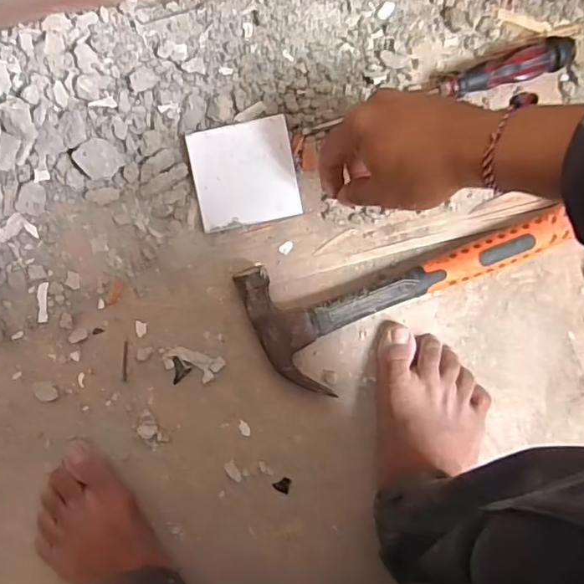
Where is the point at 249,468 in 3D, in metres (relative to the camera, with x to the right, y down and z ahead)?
(-0.044, 0.159, 0.498)

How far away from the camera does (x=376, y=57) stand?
1.576 ft

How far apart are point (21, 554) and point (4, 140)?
14.55 inches

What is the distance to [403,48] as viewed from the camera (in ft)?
1.584

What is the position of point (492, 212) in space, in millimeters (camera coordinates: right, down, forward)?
(163, -68, 509)

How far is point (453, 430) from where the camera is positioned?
19.26 inches

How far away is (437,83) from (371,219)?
0.123m

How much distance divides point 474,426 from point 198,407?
0.235 m

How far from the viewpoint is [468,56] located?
498 millimetres

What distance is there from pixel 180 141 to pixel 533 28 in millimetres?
313

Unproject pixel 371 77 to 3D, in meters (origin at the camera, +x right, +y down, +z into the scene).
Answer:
(0.060, -0.181, 0.479)

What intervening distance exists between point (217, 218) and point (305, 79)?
0.139 meters

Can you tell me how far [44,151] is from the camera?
0.430 metres

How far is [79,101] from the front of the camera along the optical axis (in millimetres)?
433

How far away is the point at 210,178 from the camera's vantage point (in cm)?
45.4

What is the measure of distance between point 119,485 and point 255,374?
0.505 feet

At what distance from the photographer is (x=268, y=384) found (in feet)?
1.618

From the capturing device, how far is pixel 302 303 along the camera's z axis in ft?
1.614
